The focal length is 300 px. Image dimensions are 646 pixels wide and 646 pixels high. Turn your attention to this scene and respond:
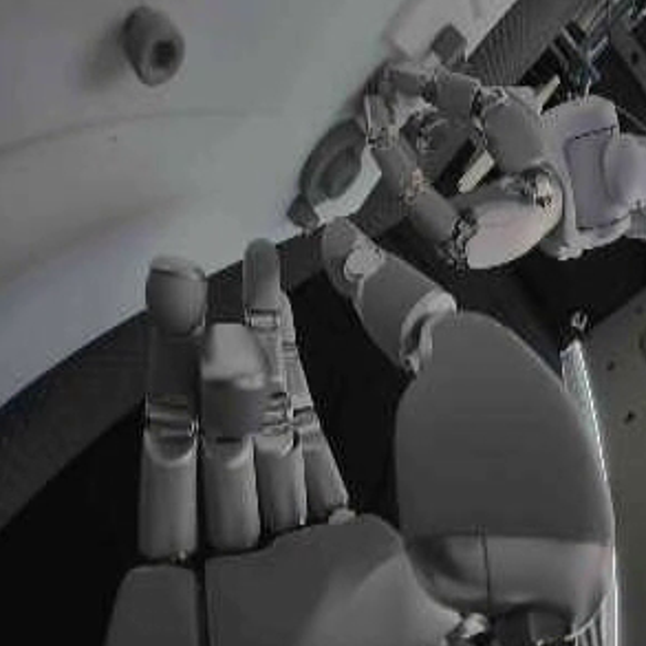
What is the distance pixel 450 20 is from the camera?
0.534ft

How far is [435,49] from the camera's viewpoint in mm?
173

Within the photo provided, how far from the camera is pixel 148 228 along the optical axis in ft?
0.430

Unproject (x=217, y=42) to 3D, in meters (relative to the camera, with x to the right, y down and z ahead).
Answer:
(-0.039, -0.078, 0.085)

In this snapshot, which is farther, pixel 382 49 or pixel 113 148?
pixel 382 49

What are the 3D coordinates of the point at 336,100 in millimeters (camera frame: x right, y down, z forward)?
(6, -112, 169)

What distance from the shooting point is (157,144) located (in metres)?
0.102

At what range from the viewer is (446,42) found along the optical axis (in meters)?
0.165

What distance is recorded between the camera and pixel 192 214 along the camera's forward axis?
0.152 m

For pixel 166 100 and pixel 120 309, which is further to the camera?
pixel 120 309

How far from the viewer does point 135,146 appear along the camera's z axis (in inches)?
3.69

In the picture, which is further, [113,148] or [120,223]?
[120,223]

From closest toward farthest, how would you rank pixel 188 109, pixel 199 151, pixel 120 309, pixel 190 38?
pixel 190 38 < pixel 188 109 < pixel 199 151 < pixel 120 309

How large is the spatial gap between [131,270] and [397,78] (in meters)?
0.188

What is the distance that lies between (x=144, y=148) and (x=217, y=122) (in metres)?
0.034

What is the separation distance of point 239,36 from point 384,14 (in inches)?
3.66

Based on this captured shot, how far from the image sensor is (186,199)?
0.457 feet

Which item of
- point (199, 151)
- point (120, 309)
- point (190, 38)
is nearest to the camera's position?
point (190, 38)

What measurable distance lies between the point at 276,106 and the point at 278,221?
4.16 inches

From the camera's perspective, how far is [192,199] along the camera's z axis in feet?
0.470

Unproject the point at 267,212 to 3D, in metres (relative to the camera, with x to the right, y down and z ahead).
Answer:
(-0.041, -0.066, 0.217)

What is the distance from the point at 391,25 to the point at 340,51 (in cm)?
4.0

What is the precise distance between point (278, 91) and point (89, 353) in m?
0.166
